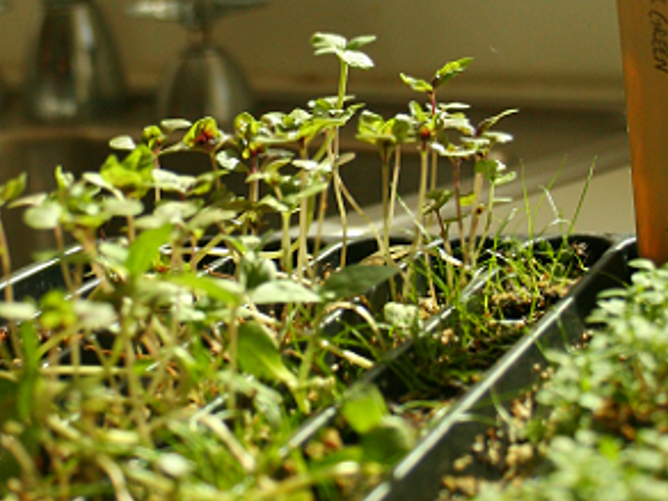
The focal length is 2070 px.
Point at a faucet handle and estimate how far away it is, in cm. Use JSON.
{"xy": [193, 10], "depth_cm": 90.3}
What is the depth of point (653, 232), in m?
0.543
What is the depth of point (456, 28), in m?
0.940
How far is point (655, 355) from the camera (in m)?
0.459
